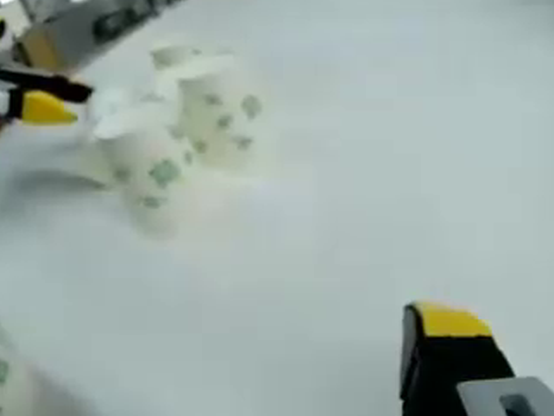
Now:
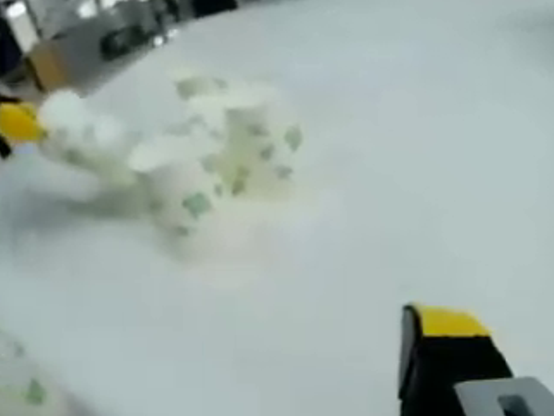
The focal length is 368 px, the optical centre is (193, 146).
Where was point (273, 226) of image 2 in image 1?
[249, 197]
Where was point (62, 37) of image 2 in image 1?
[54, 21]
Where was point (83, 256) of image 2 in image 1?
[58, 232]
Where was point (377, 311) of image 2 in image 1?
[358, 286]
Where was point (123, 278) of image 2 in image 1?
[95, 254]
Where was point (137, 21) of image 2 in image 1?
[129, 4]
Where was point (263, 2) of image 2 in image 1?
out of view
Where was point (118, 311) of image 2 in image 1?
[88, 287]
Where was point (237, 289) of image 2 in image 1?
[209, 262]
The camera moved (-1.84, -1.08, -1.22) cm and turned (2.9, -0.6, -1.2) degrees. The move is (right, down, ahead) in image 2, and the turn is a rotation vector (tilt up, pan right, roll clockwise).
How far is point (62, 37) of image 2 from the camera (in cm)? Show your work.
In image 1: (54, 21)
Lens distortion: too large to triangulate
Depth ≈ 475.0 cm
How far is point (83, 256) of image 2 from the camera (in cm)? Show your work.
In image 1: (58, 232)
Lens distortion: too large to triangulate
Depth ≈ 31.4 cm
